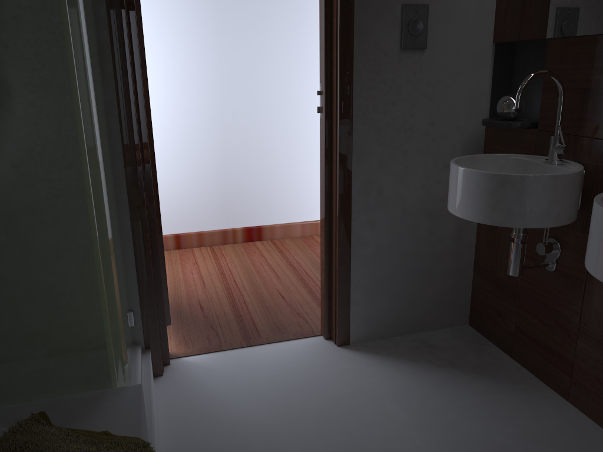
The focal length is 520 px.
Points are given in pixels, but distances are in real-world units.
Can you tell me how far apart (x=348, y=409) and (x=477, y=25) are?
1.57 meters

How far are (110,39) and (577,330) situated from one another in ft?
6.18

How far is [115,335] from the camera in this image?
124 cm

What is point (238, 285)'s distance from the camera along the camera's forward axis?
298 cm

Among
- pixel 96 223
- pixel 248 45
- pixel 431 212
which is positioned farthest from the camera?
pixel 248 45

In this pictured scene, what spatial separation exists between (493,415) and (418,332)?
2.03 feet

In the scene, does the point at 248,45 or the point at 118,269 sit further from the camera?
the point at 248,45

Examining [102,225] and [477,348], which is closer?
[102,225]

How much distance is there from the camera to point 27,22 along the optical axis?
1017 mm

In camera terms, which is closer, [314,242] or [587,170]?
[587,170]

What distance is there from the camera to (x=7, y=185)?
3.56 ft

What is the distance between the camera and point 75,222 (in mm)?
1143

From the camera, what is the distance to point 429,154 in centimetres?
218

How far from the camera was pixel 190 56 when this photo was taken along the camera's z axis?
330 centimetres

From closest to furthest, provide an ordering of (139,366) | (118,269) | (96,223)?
(96,223), (118,269), (139,366)

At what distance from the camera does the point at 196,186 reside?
353 cm

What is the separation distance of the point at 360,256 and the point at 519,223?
758mm

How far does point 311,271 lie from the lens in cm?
317

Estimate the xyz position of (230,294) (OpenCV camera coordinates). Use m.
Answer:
(-0.39, 0.38, 2.86)

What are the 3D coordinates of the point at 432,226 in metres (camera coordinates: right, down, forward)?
(0.57, 0.00, 2.28)

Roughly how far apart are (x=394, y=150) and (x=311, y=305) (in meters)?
0.98

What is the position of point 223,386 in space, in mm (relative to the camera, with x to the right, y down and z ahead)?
(-304, 627, 2034)

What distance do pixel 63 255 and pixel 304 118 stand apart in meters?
2.65
